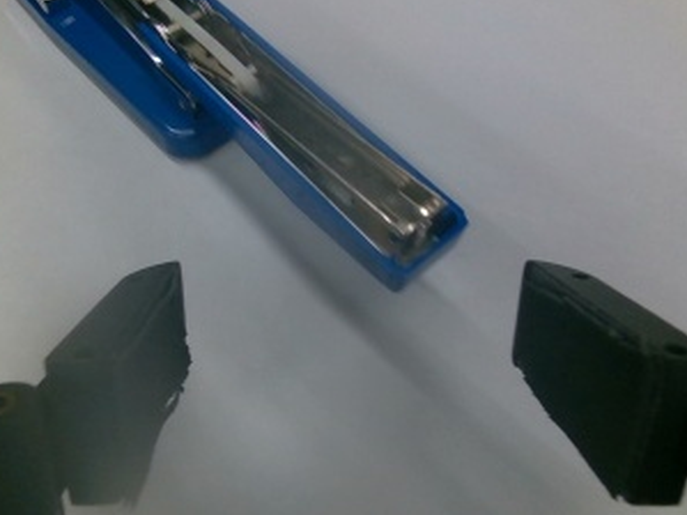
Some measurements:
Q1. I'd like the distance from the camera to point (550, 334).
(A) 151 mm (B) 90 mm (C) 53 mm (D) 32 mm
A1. B

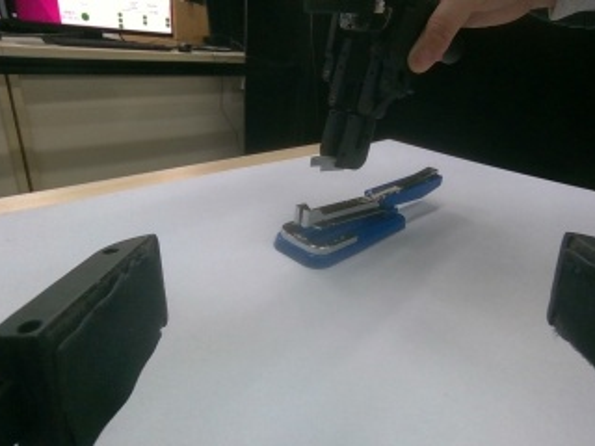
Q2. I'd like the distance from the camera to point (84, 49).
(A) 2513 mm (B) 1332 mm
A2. B

